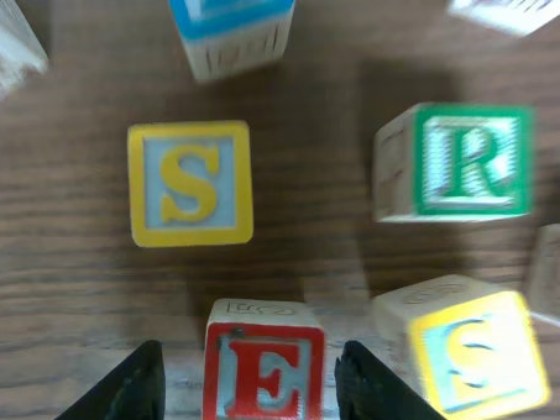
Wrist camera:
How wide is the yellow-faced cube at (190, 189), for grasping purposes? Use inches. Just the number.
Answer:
1
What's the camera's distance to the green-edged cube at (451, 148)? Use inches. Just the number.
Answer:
4
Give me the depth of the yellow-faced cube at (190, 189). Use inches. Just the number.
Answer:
4
